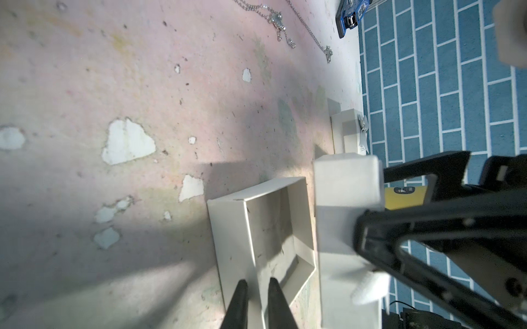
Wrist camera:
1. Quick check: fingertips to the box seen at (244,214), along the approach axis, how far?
0.4 inches
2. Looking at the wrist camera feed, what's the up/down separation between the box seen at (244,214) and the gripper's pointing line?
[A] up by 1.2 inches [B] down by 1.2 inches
[A]
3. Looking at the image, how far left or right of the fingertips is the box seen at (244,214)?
left by 0.3 inches
